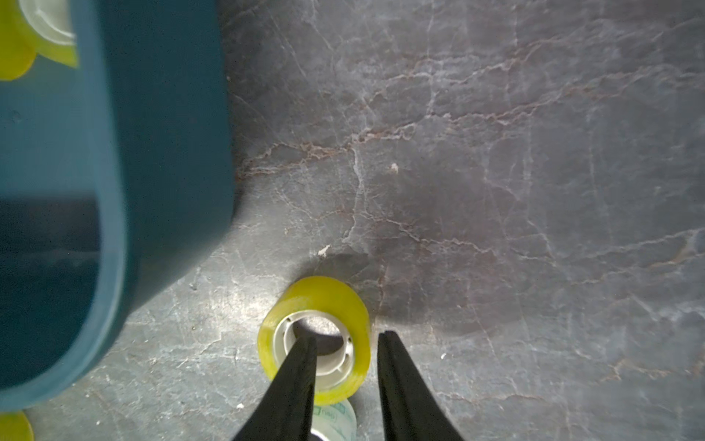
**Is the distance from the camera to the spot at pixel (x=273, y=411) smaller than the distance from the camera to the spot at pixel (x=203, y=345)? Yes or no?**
yes

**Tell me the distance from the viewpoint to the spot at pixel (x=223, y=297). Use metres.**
0.124 m

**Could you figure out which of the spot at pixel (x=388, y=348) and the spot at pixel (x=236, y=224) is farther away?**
the spot at pixel (x=236, y=224)

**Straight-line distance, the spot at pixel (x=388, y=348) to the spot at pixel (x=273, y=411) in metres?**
0.039 m

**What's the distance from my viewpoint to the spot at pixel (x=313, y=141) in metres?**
0.108 m

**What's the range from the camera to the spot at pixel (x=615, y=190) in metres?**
0.099 m

